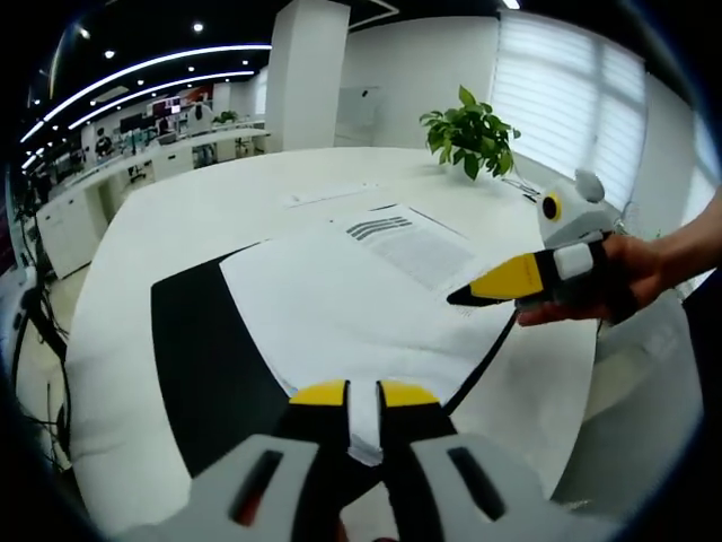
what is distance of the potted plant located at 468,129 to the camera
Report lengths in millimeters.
About 705 mm from the camera.
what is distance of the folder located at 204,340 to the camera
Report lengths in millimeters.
About 189 mm from the camera.
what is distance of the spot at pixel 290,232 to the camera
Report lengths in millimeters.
About 362 mm from the camera.
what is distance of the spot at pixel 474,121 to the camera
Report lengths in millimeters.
About 707 mm from the camera.
